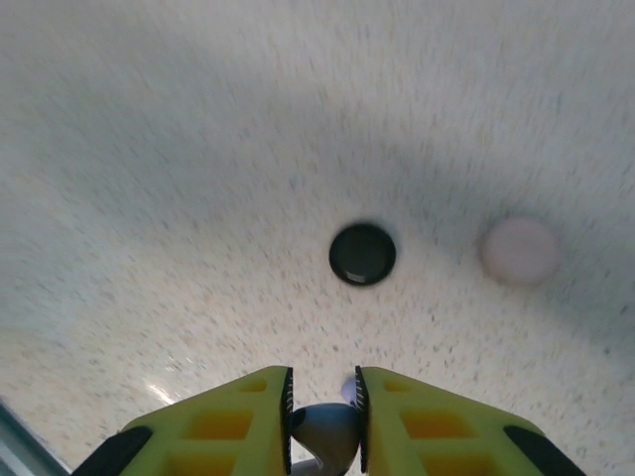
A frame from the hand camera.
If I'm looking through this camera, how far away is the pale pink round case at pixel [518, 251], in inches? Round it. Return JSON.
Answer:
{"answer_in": 10}
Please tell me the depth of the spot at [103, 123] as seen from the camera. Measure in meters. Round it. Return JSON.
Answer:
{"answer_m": 0.37}
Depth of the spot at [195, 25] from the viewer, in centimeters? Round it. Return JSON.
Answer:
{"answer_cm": 38}
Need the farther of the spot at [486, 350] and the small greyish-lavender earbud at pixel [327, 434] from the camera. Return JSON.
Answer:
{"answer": "spot at [486, 350]"}
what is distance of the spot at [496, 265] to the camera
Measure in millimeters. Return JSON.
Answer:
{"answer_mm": 265}
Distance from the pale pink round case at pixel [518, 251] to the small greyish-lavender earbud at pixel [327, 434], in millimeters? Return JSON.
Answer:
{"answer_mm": 222}
